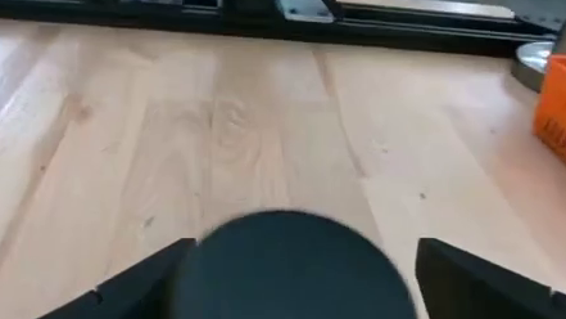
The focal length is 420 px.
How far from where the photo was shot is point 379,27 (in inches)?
17.28

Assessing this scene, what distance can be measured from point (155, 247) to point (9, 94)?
0.181m

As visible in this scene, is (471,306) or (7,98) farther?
(7,98)

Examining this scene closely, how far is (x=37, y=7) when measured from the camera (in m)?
0.384

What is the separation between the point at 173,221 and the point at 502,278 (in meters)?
0.169

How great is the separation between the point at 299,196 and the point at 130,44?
0.765ft

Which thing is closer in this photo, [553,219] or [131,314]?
[131,314]

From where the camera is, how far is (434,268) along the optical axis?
0.097 meters

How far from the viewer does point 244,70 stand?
0.366 meters

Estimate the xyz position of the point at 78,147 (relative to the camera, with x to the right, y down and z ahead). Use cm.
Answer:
(-12.7, -0.7, 25.3)

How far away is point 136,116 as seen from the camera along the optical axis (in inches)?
11.36

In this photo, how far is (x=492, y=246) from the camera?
0.235m

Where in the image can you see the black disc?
[294, 304]

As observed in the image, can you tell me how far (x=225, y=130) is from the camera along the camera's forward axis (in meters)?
0.289

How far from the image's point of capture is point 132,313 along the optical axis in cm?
6.6

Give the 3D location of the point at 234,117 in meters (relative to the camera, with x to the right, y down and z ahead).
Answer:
(-0.036, -0.030, 0.304)

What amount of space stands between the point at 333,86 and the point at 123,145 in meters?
0.183

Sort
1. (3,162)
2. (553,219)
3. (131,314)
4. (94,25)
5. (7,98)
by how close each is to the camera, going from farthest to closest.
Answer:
1. (94,25)
2. (7,98)
3. (553,219)
4. (3,162)
5. (131,314)
